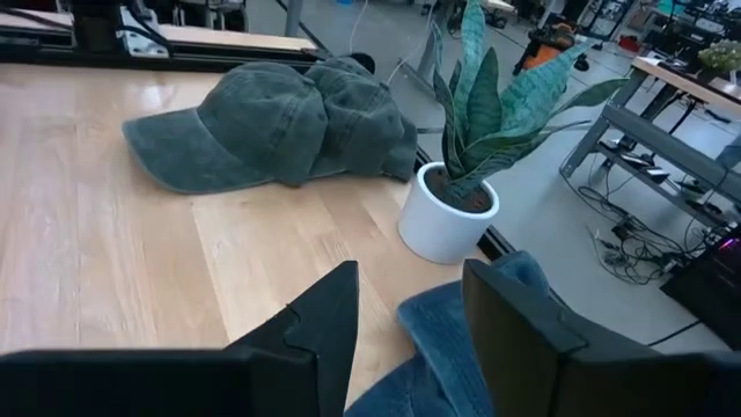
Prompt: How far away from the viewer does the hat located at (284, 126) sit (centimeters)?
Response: 40.3 cm

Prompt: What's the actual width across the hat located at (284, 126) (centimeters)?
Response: 14.3 cm

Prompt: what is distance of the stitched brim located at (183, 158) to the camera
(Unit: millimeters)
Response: 387 mm

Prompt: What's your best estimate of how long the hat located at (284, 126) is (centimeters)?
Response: 30.2 cm

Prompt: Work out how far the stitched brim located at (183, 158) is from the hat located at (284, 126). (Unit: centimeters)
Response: 11.0 cm

